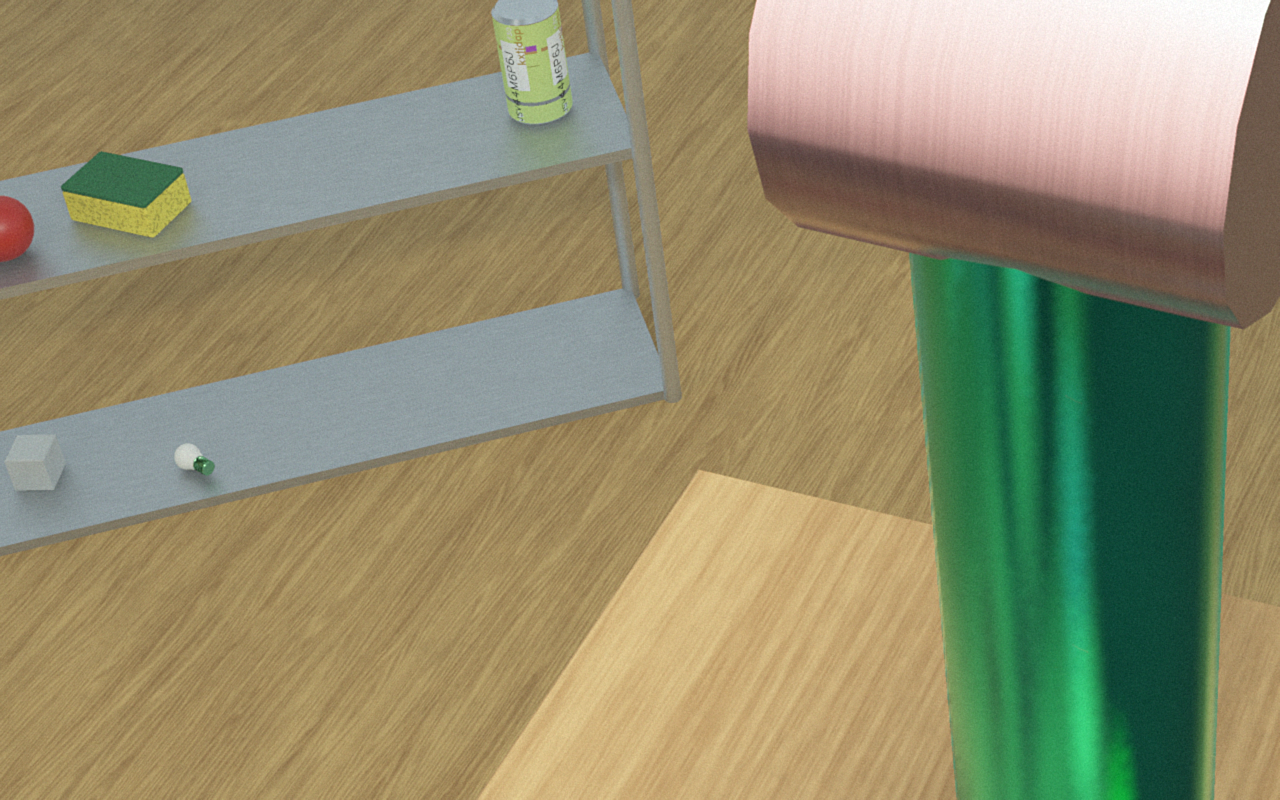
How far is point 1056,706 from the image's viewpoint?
0.595 meters

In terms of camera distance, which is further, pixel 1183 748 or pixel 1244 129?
pixel 1183 748

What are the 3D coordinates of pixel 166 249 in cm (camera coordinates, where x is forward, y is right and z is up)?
(223.6, -45.7, 14.5)

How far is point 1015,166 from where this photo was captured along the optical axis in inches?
18.30

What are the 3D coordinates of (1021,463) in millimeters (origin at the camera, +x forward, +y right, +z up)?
(538, 89, -15)

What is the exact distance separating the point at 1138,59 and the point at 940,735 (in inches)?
27.73

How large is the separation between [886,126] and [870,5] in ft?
0.081

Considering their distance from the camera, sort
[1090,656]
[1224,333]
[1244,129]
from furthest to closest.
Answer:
[1090,656] > [1224,333] > [1244,129]

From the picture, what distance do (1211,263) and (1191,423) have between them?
3.49 inches

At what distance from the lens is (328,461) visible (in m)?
2.449

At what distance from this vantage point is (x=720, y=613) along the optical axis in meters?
1.192

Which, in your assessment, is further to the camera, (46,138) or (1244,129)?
(46,138)

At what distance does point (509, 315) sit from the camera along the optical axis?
261.4 centimetres

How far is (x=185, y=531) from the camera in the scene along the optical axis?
2405 millimetres

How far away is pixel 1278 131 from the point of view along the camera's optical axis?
0.468m

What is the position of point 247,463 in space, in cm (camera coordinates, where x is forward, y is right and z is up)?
(246.1, -41.7, -6.7)

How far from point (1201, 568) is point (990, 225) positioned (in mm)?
140

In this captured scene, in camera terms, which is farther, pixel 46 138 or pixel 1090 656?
pixel 46 138

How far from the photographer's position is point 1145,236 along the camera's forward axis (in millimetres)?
460

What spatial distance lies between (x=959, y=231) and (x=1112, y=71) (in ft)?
0.175

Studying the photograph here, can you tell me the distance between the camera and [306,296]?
2.708m

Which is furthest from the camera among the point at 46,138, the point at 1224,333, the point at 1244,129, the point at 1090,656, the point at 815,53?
the point at 46,138

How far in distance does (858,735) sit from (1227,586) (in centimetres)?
115.1
